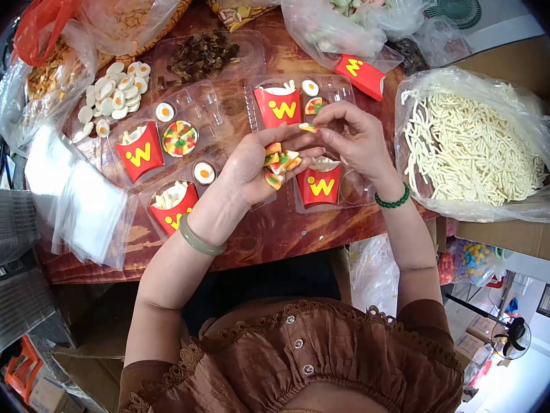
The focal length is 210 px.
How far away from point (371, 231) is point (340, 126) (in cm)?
23.4

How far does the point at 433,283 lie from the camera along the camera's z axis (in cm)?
25.7

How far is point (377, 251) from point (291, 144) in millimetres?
606

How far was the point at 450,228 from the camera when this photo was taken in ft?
3.400

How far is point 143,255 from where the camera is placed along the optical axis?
1.012 feet

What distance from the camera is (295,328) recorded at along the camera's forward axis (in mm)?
210

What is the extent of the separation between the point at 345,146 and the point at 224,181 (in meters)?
0.158

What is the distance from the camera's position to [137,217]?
30.0 centimetres

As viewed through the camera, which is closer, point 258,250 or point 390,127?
point 258,250

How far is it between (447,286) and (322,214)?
6.805 ft

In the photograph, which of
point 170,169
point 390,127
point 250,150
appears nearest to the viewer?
point 250,150

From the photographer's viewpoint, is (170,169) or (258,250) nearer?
(170,169)

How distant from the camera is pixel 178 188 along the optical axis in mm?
304

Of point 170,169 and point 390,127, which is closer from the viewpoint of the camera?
point 170,169

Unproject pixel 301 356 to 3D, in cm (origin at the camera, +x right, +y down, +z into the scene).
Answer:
(2.7, 15.3, 17.4)

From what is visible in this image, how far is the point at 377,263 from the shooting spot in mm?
695

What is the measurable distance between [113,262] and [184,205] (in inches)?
7.64

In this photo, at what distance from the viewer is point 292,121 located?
32.3 centimetres

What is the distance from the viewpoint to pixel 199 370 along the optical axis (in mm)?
145

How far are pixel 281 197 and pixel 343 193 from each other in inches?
4.69

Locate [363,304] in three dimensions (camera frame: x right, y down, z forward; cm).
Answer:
(31.4, 34.3, 64.2)

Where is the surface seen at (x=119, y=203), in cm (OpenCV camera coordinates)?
(-26.4, -0.7, 28.8)

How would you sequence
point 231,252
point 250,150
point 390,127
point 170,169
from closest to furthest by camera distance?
point 250,150 < point 170,169 < point 231,252 < point 390,127
